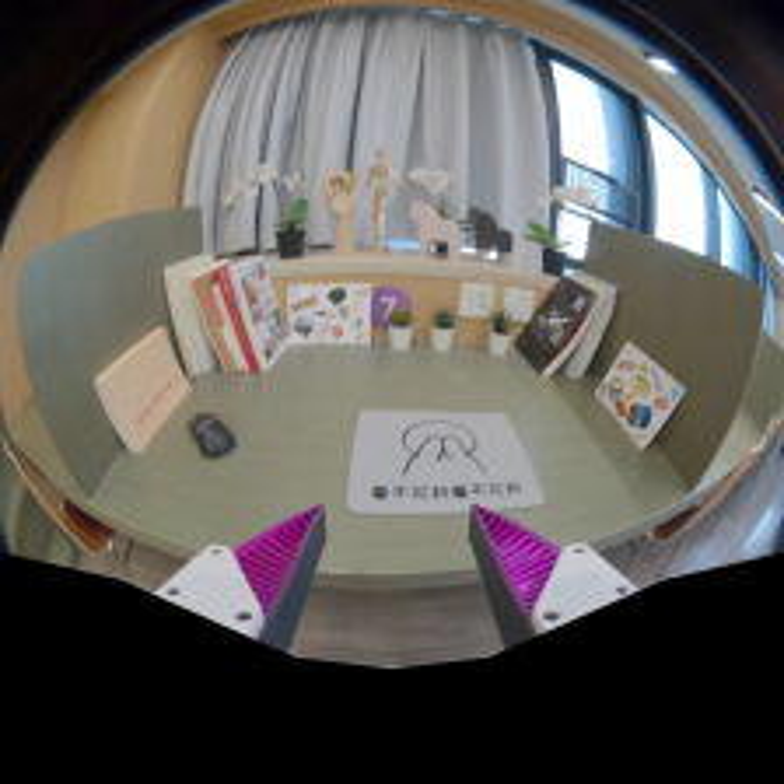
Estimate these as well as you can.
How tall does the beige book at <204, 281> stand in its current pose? Its top is 8.7 inches up.
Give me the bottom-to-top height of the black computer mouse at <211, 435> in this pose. I'd say 1.5 inches.
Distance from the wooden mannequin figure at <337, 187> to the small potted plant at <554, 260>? roughly 23.5 inches
